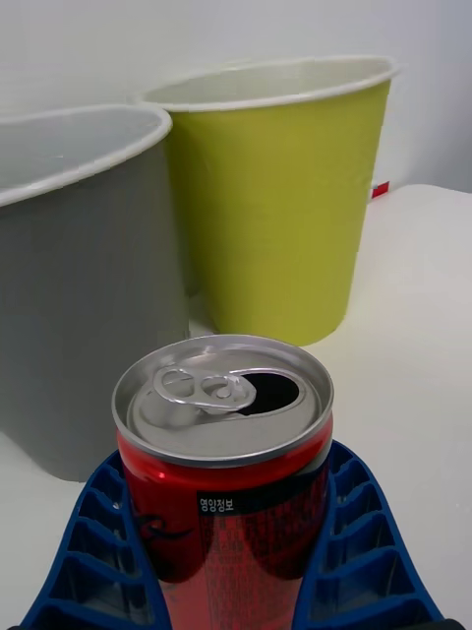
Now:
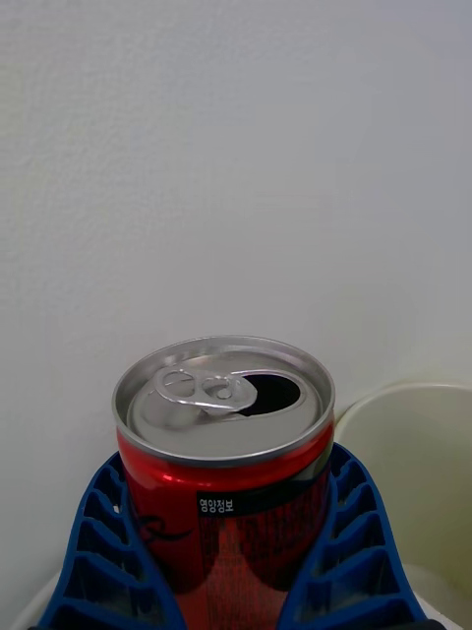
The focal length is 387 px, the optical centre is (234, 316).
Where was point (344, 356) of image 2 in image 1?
[149, 5]
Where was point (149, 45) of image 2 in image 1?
out of view
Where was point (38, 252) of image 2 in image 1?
out of view
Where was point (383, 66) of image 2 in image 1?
out of view
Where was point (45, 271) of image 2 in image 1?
out of view
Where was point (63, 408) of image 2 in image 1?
out of view
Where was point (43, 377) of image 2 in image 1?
out of view
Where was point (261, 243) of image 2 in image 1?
out of view
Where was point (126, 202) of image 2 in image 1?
out of view
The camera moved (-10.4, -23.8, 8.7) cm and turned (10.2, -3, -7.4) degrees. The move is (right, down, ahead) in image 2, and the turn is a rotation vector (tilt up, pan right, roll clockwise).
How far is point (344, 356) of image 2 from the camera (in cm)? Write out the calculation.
Same point in image 1: (149, 5)
Lens distortion: small
With the camera's turn undone = (149, 5) rotated by (-10.2, 3, 7.4) degrees = (210, 101)
Disparity in y = 101 − 356 = -255 px
Pixels from centre = 101 − 316 = -215 px
Depth = (focal length × move down − pixels from centre × move ahead) ÷ disparity = (387 × (-23.8) − (-215) × 8.7) ÷ (-255) = (-9210.6 − (-1870.5)) ÷ (-255) = -7340.1 ÷ (-255) = 28.8 cm
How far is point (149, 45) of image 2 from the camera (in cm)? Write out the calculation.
Same point in image 1: out of view, so can't triangulate
Depth by eye ≈ 16.5 cm
